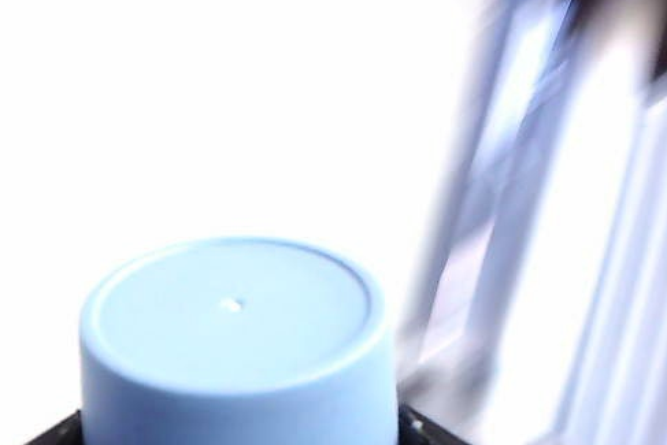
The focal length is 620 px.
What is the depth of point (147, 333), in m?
0.100
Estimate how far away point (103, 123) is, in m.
0.612
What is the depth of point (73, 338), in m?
0.643
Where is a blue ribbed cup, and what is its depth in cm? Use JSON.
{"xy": [238, 385], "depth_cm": 9.0}
